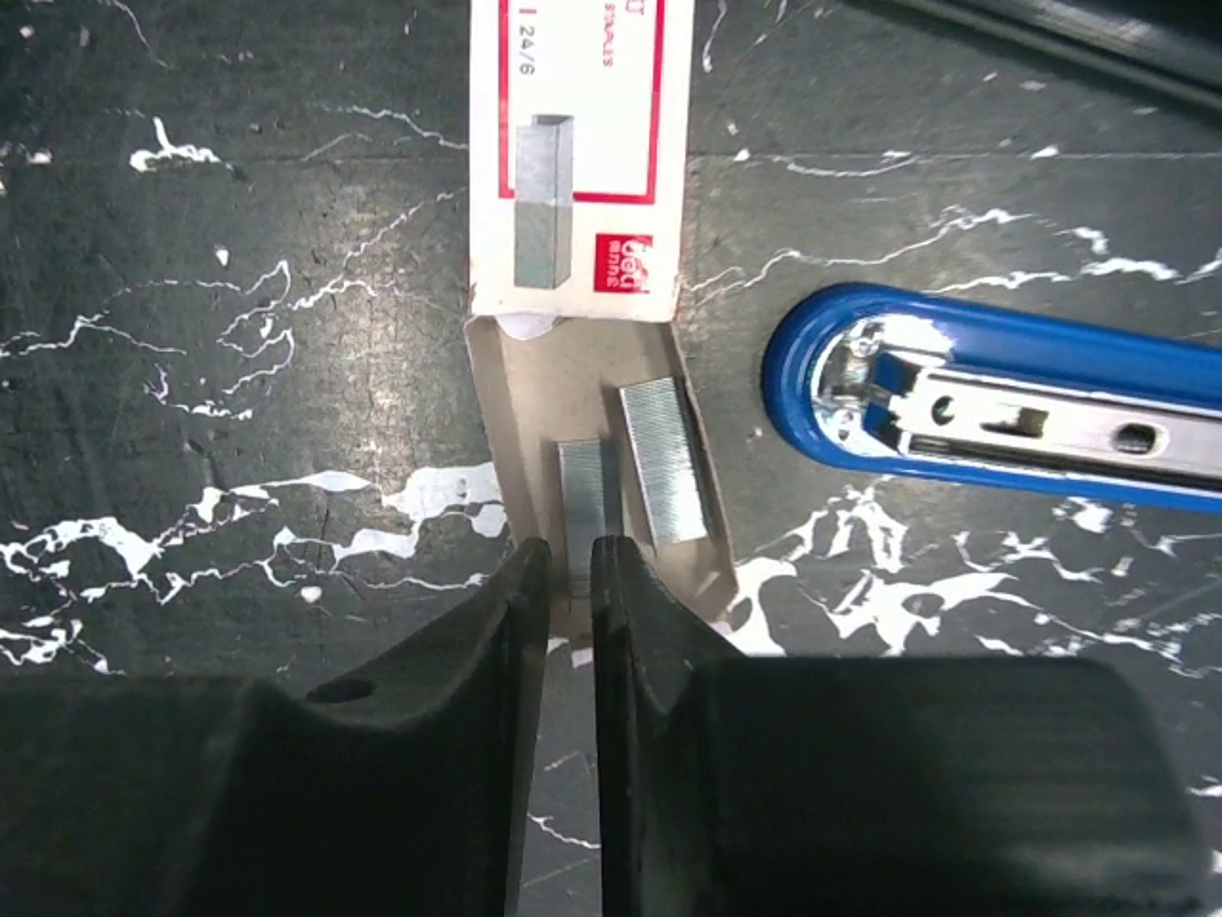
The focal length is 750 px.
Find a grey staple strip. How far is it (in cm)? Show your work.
Position in the image: (655, 411)
Endpoints: (649, 383), (683, 542)
Apparent size = √((683 − 649)² + (542 − 383)²) = 163 px
Physical size ≈ 3.4 cm
Depth = focal length × physical size / apparent size = 750 × 3.4 / 163 = 15.6 cm
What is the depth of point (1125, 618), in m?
0.174
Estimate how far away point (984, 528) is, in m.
0.166
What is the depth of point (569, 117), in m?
0.123
